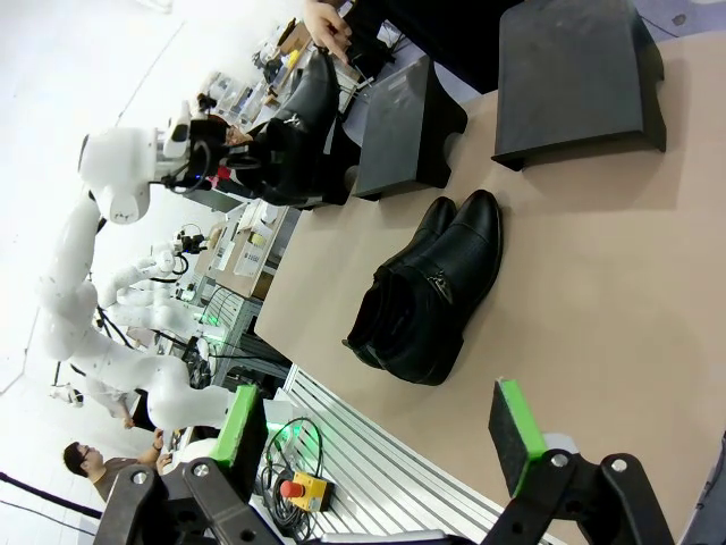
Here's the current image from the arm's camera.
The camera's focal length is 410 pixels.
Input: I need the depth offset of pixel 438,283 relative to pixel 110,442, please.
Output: approximately -3.390 meters
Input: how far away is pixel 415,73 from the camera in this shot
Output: approximately 0.686 meters
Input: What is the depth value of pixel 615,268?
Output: approximately 0.359 meters
